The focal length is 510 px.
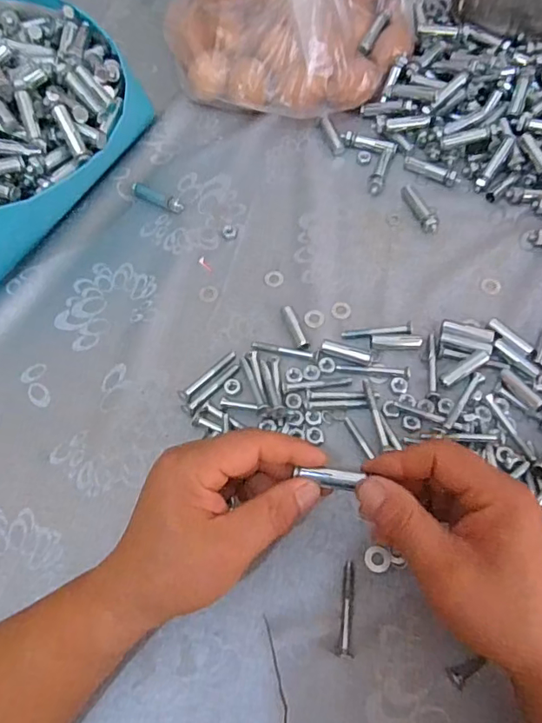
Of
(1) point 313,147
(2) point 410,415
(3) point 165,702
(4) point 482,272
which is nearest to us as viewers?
(3) point 165,702

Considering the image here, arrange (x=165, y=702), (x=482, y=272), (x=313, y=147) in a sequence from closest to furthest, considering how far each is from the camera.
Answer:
(x=165, y=702) < (x=482, y=272) < (x=313, y=147)

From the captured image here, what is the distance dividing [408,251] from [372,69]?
0.640 ft

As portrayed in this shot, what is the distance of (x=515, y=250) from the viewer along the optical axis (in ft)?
1.475

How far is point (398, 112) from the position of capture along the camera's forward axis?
0.500 meters

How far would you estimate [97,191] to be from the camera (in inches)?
19.21

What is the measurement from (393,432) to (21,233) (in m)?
0.337

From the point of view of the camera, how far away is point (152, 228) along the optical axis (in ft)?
1.563

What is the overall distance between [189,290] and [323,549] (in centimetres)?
23.6

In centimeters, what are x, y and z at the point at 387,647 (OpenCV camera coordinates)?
(7.3, 17.9, 32.2)

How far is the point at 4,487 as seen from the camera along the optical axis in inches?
14.73

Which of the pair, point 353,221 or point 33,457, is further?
point 353,221

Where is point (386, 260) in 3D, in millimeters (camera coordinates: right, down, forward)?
(101, -89, 450)

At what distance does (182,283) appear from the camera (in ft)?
1.465

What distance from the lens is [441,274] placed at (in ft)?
1.447

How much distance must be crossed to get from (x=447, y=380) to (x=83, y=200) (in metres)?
0.361

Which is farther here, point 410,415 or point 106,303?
point 106,303

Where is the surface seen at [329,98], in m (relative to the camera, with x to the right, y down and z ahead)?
(0.056, -0.249, 0.487)

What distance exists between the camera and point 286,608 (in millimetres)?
333

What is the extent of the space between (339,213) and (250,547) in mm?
317

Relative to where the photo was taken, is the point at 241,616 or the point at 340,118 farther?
the point at 340,118

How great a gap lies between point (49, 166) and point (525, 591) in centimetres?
42.6

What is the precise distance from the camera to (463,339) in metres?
0.402
